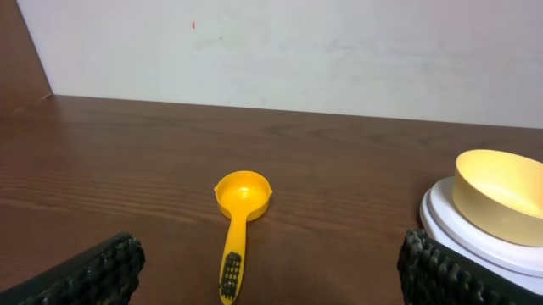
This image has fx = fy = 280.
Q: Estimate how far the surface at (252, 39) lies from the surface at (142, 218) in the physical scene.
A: Straight line: 39.5 cm.
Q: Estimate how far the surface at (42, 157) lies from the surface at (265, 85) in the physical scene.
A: Straight line: 40.9 cm.
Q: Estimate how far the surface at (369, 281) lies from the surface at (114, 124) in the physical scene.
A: Straight line: 50.2 cm.
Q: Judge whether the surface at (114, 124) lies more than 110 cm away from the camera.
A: No
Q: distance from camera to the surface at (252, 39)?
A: 54.8 cm from the camera.
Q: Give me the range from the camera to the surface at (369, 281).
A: The depth is 26.0 cm.
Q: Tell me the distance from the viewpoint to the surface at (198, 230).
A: 30.7 cm.
